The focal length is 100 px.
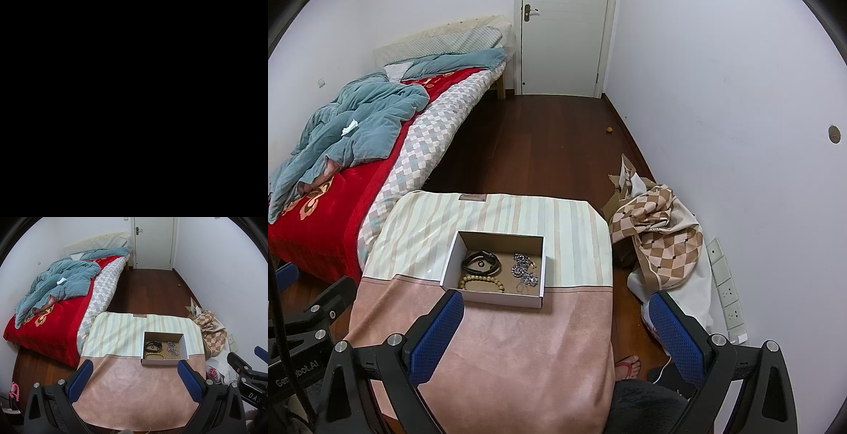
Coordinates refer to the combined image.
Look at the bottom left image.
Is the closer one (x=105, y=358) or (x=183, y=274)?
(x=105, y=358)

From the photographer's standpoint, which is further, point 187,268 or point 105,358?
point 187,268

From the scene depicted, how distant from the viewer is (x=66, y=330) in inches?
17.72

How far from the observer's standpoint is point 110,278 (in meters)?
0.853

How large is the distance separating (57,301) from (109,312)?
489 millimetres

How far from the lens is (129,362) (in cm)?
41.4

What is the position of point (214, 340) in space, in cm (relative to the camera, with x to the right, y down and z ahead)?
(69.8, 9.0, 69.4)

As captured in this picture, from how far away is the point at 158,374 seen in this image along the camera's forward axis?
1.239 feet

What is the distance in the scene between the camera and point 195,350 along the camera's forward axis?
1.408ft

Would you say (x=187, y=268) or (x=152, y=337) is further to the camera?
(x=187, y=268)

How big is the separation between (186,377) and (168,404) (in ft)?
1.068

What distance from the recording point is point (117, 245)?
1486 millimetres

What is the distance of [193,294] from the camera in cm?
135.2

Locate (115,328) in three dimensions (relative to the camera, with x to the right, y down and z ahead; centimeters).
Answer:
(-9.9, -0.6, 51.2)

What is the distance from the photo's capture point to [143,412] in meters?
0.289

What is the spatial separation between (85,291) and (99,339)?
0.396 m

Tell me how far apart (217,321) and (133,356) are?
0.891 m
